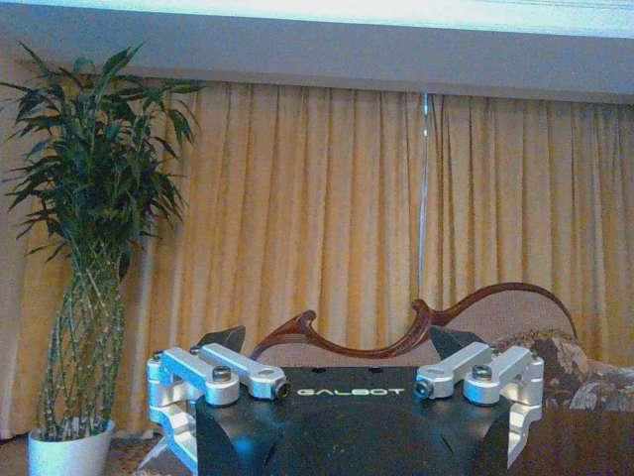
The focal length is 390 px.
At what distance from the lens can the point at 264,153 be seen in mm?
2563

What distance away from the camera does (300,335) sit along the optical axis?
1927 mm

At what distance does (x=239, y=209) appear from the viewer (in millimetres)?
2516

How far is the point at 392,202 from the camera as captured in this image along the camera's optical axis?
2537 mm

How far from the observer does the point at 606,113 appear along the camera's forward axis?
105.87 inches

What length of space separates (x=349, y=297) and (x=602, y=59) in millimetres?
1897

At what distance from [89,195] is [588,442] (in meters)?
1.891

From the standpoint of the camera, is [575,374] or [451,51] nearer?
[575,374]

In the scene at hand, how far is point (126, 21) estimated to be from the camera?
1.896 metres

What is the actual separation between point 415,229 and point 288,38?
134.7 centimetres

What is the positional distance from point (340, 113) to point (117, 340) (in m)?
1.888

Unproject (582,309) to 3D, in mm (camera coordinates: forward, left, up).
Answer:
(2556, -1744, -441)

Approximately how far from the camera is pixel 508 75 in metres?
2.236

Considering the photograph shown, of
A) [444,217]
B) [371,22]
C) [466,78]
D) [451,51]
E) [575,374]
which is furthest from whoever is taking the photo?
[444,217]

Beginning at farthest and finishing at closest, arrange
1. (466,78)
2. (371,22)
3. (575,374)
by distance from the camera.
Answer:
1. (466,78)
2. (371,22)
3. (575,374)

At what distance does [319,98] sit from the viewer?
8.577 feet

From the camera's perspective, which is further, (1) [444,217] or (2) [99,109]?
(1) [444,217]

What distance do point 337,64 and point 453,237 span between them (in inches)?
51.09

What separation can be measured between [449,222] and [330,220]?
30.93 inches

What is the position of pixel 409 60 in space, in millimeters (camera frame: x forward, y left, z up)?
(2143, -501, 1005)

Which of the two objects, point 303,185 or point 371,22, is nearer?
point 371,22

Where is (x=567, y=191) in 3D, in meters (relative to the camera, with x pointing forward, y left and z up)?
(2.617, -1.677, 0.346)

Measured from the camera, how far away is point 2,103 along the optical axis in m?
2.179
